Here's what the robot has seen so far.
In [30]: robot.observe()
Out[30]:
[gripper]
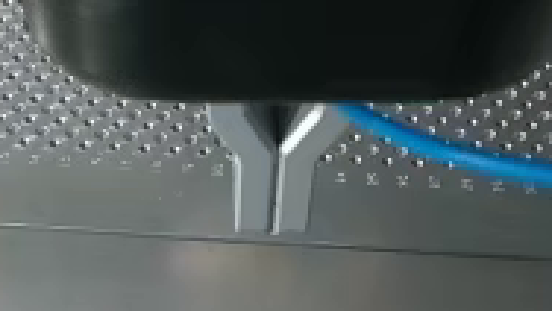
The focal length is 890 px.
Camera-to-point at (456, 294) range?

Roughly 52.9 centimetres

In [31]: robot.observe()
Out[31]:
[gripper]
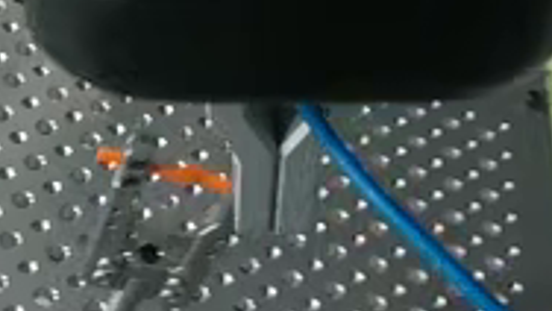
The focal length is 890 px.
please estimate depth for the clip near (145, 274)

Roughly 23.3 centimetres

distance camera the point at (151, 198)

Roughly 38.5 centimetres

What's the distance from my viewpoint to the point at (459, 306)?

Roughly 41.2 centimetres

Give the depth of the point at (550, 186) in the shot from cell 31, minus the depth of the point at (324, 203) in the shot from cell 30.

-8.6 centimetres

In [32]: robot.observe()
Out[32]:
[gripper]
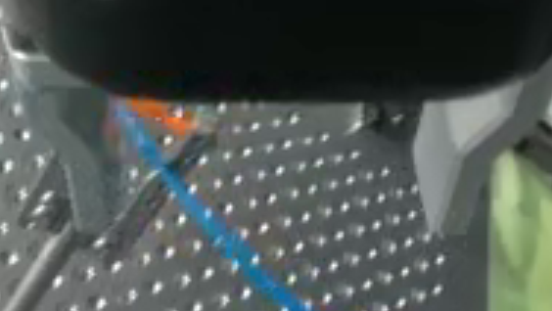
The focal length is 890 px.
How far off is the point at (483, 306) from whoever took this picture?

Roughly 47.4 centimetres

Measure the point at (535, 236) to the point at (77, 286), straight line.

Roughly 28.5 centimetres

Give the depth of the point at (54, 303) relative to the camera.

Roughly 34.8 centimetres

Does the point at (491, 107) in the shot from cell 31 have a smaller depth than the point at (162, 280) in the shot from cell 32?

No

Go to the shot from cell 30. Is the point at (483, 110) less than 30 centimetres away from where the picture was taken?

No

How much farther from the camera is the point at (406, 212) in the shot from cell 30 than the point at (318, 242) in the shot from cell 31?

16.2 centimetres

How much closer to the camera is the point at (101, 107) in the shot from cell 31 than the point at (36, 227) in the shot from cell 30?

12.9 centimetres

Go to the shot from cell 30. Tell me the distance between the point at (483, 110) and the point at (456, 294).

Roughly 15.7 centimetres

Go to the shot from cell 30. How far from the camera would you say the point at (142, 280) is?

Roughly 51.7 centimetres

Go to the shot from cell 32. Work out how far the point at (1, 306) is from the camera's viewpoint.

Roughly 33.5 centimetres

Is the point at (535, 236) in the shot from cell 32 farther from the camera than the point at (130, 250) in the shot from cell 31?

Yes

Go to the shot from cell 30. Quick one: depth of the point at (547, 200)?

Roughly 58.1 centimetres

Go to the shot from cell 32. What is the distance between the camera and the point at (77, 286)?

Roughly 35.7 centimetres

